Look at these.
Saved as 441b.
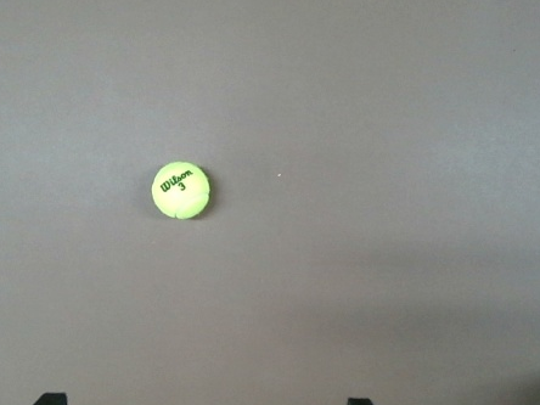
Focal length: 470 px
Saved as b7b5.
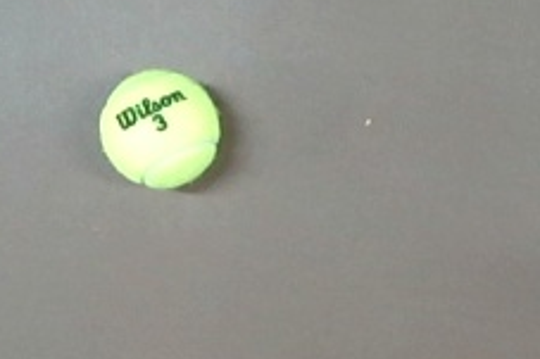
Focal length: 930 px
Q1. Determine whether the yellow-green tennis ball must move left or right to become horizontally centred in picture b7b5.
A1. right

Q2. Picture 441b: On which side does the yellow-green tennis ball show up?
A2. left

